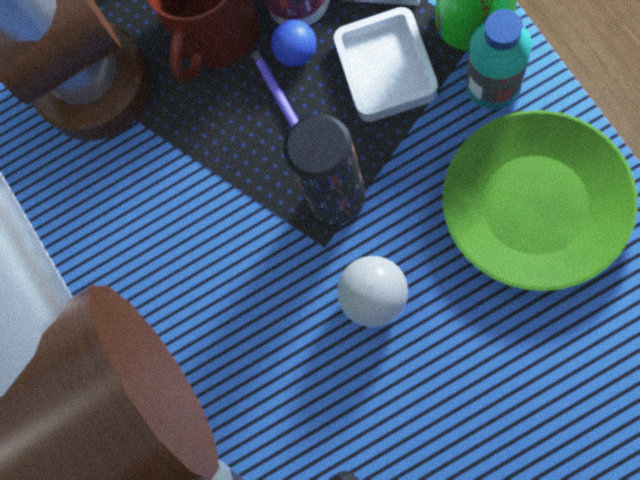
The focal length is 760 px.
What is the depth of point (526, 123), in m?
0.682
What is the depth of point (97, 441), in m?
0.258
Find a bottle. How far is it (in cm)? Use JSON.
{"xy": [498, 60], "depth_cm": 63.2}
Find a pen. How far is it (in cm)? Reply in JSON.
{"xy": [274, 88], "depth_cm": 73.6}
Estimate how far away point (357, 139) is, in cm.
72.0
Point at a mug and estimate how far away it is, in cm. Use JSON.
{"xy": [207, 32], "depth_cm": 69.7}
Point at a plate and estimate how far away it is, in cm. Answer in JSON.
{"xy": [540, 200], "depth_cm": 67.8}
